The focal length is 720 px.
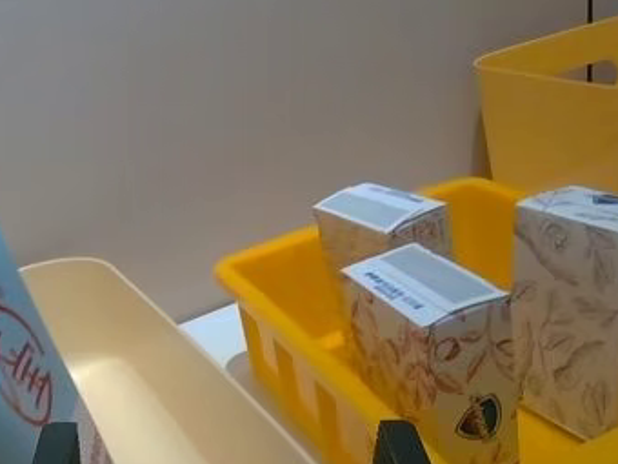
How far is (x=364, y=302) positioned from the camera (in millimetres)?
291

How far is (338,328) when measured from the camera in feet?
1.477

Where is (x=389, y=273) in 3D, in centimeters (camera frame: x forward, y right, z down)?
(28.9, 3.1, 1.7)

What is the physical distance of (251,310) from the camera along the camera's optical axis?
36.3 cm

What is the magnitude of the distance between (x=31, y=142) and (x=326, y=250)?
0.192 meters

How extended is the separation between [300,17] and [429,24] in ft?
0.350

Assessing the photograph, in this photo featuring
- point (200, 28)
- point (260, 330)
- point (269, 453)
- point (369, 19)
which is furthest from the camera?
point (369, 19)

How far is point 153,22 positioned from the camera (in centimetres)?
44.5

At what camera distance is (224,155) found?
0.492 meters

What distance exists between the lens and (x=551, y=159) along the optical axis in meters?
0.506

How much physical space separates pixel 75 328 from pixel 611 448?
325mm

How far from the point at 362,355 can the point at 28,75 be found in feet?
0.849

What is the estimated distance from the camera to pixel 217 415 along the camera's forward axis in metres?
0.304

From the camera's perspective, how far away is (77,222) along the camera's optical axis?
452mm

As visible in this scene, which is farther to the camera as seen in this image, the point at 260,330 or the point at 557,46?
the point at 557,46

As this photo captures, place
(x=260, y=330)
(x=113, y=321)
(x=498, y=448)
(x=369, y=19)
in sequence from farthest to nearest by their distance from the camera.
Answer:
(x=369, y=19) > (x=113, y=321) > (x=260, y=330) > (x=498, y=448)

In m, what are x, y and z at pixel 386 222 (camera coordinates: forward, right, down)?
(0.339, 0.034, -0.003)

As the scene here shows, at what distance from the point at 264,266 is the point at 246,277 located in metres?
0.013

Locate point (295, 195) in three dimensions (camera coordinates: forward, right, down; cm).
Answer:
(53.0, -1.1, -2.6)

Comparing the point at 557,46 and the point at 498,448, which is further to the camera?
the point at 557,46

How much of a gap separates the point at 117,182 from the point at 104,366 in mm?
120

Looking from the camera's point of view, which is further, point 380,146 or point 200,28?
point 380,146

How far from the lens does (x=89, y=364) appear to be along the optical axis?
44.7 cm
